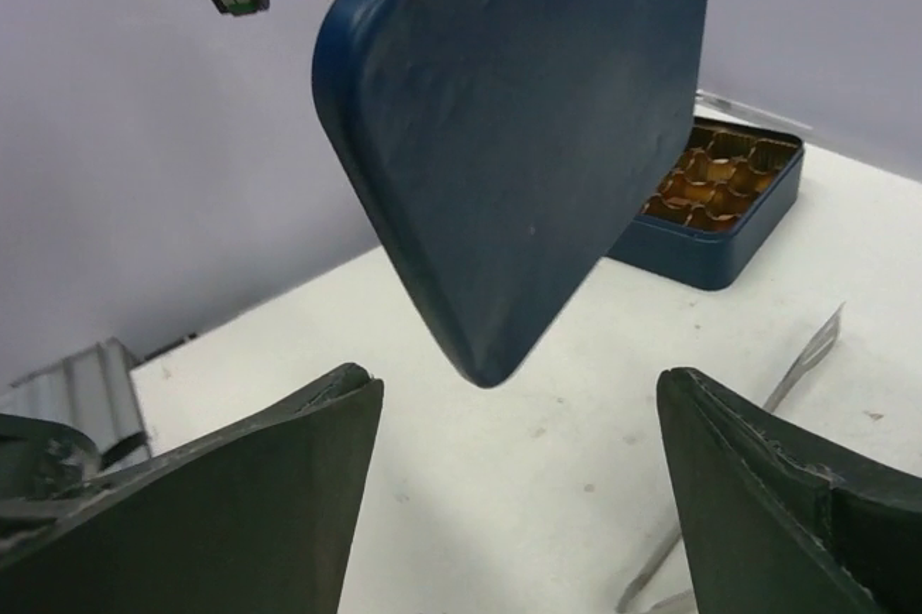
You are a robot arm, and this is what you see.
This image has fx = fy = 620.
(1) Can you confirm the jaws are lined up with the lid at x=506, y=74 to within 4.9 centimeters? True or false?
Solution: true
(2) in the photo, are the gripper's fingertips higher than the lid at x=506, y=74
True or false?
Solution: False.
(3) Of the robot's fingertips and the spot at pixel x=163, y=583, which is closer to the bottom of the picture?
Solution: The spot at pixel x=163, y=583 is closer to the bottom edge than the robot's fingertips.
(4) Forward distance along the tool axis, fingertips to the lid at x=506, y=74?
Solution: About 7.7 centimeters along the axis.
